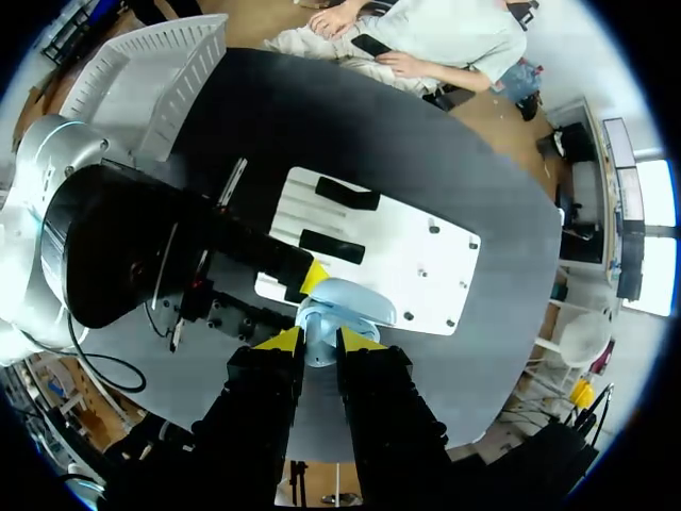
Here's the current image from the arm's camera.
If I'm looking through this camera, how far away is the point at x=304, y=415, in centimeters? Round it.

Around 28 centimeters

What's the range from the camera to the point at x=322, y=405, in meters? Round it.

Around 0.28 meters

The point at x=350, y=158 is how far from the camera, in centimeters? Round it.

Around 27 centimeters

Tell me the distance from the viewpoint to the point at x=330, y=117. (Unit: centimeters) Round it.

Around 26 centimeters

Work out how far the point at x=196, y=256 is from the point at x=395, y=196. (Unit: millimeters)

Around 244 millimeters

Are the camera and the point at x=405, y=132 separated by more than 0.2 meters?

Yep

